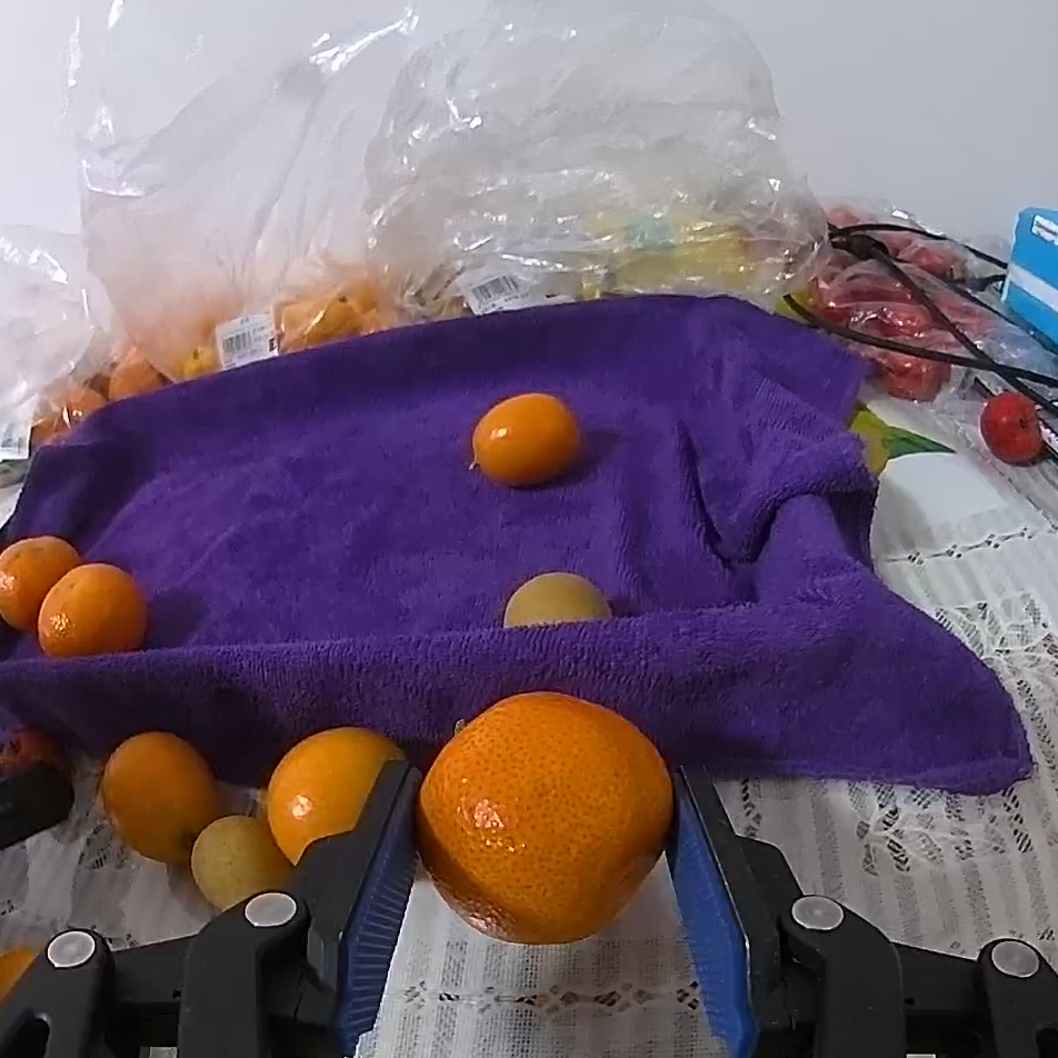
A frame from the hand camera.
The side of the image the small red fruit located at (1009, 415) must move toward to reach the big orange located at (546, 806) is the left.
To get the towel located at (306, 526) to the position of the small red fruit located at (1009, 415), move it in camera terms 10.4 inches to the right, 1.7 inches up and 1.5 inches back.
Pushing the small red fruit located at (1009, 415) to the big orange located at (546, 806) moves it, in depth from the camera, closer
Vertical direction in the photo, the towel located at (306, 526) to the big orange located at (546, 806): down.
